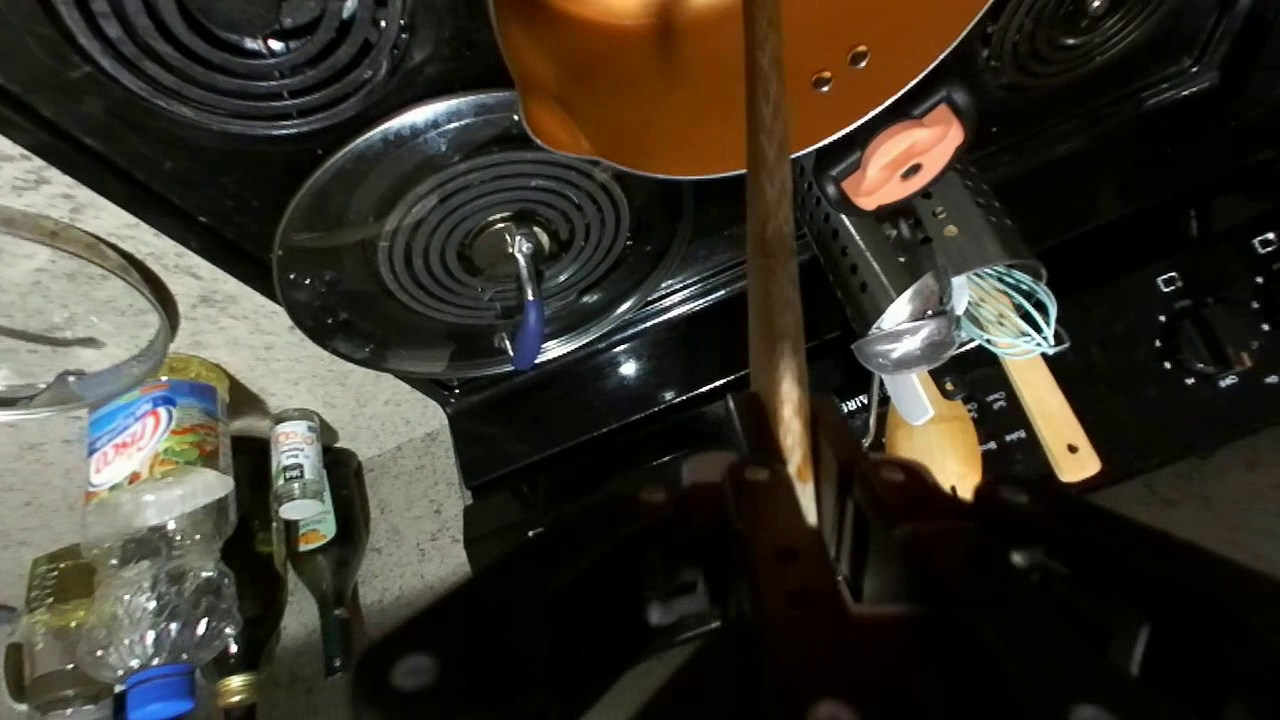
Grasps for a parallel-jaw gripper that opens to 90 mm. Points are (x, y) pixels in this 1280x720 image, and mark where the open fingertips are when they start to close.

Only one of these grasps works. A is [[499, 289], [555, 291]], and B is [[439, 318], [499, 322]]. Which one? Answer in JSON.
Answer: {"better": "A", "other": "finger_hits_object"}

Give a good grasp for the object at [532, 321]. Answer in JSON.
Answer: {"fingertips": [[494, 306], [547, 303]]}

